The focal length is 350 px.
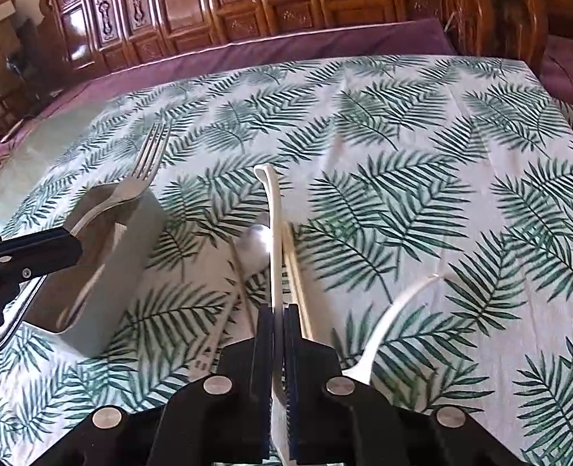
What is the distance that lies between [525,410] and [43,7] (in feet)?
7.808

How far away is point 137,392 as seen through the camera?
27.6cm

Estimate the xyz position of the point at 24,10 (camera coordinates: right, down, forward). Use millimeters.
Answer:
(-1580, -1351, 1375)

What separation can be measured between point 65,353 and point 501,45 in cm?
94.2

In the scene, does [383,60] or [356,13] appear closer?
[383,60]

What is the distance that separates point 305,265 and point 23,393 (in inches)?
13.87

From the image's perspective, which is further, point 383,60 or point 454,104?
point 383,60

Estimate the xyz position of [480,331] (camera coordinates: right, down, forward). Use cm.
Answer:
(15.6, 8.0, 24.6)

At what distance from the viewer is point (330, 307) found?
296 millimetres

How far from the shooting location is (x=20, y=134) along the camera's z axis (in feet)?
4.176

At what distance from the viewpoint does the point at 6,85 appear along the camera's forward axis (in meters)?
1.375

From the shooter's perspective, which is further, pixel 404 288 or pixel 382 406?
pixel 404 288

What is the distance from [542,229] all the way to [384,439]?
0.332 meters

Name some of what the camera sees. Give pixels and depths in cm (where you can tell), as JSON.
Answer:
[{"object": "large white spoon", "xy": [276, 220]}, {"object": "metal spoon", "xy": [254, 243], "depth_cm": 36.4}]

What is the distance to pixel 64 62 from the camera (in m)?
1.543

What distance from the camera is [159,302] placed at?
0.339 m

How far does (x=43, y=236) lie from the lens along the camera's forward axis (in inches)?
6.54

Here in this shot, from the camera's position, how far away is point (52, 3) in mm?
1312
